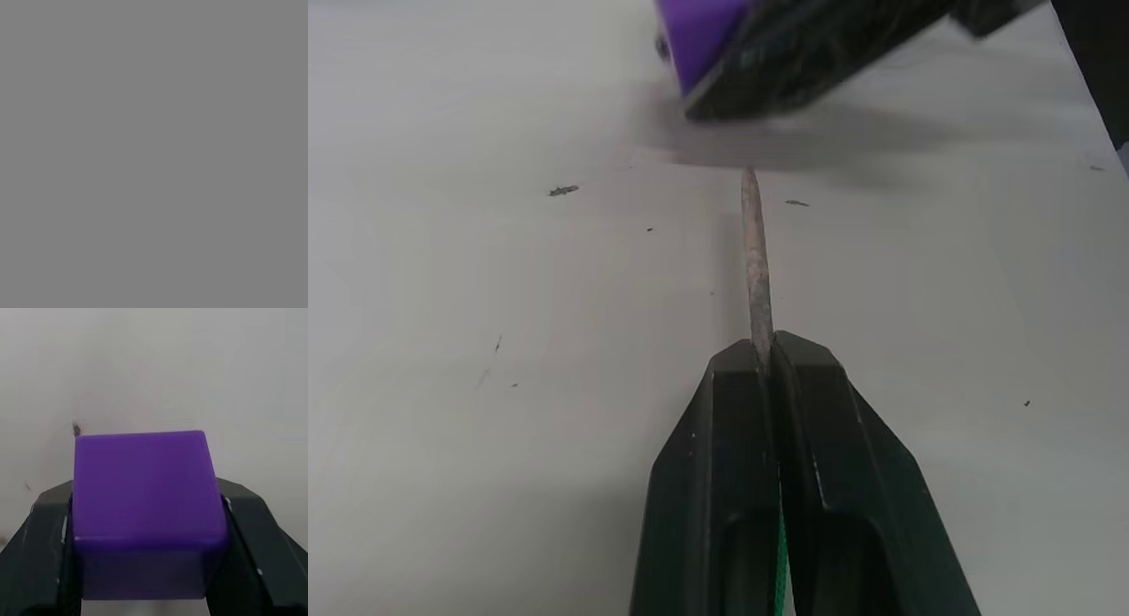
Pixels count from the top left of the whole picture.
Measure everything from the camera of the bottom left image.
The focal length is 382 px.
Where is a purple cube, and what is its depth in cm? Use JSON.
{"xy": [147, 491], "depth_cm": 7.4}
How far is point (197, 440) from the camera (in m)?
0.082
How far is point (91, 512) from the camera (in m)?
0.072
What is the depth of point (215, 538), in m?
0.067
